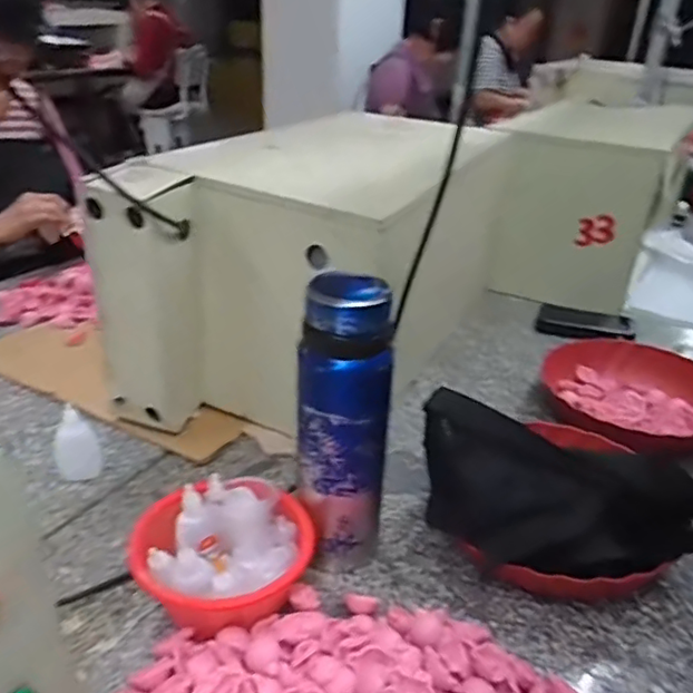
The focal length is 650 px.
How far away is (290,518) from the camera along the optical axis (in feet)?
1.864

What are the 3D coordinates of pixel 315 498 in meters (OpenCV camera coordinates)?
(-0.028, 0.139, 0.577)

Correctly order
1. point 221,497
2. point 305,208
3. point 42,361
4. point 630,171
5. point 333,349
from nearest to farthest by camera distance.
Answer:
point 333,349, point 221,497, point 305,208, point 42,361, point 630,171

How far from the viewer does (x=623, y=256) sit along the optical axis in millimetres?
1136

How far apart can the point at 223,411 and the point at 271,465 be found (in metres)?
0.123

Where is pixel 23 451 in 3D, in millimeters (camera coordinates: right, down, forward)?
(-376, 124, 746)

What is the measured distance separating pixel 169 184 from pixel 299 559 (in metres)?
0.405

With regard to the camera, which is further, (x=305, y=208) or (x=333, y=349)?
(x=305, y=208)

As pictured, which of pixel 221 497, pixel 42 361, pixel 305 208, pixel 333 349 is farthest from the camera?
pixel 42 361

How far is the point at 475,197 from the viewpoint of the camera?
1147mm

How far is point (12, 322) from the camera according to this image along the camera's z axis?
3.386 feet

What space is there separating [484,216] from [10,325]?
31.62 inches

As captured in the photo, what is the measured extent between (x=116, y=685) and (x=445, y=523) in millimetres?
305

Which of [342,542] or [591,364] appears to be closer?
[342,542]

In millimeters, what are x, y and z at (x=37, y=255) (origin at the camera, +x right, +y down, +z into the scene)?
(-632, -182, 1353)

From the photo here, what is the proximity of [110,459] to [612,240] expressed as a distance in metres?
0.875

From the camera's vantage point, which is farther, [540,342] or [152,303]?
[540,342]

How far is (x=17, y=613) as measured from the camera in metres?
0.304

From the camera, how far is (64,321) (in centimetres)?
102.6

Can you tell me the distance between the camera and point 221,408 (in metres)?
0.830

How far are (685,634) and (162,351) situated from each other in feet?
1.940

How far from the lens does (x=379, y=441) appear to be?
0.561m

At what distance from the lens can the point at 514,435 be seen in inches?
22.12
